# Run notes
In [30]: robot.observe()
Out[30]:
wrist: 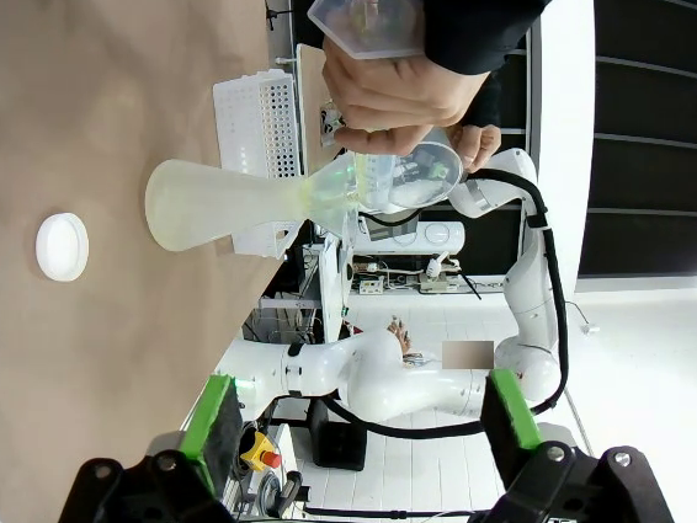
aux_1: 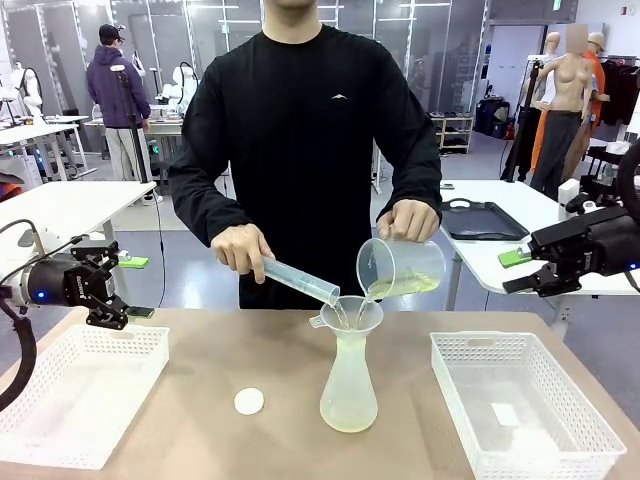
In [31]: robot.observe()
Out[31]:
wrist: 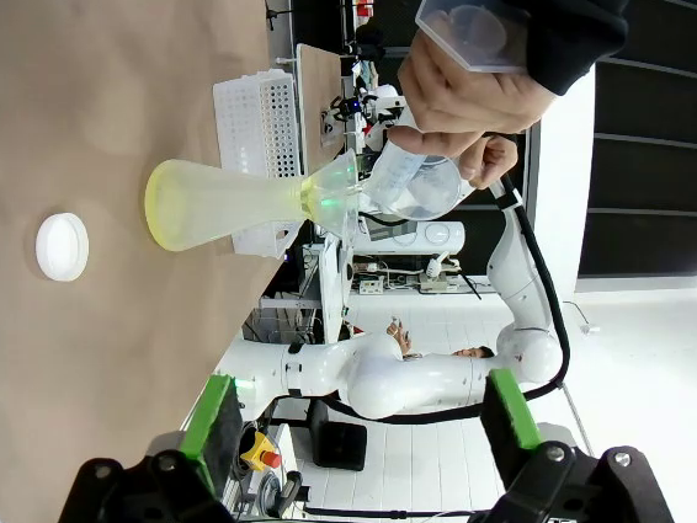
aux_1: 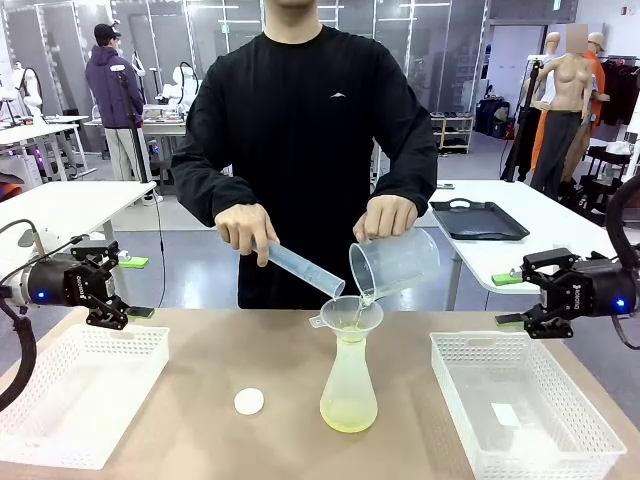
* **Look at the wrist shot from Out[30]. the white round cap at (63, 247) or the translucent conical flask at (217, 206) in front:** the white round cap
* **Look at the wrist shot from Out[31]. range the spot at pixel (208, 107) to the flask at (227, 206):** 0.23m
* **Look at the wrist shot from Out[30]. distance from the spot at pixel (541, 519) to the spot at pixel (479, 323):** 4.64m
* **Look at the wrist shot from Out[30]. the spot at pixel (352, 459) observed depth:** 2.89m
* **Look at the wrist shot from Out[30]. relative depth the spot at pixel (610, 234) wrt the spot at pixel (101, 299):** 4.26m
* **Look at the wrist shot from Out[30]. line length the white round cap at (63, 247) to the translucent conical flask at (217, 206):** 0.17m
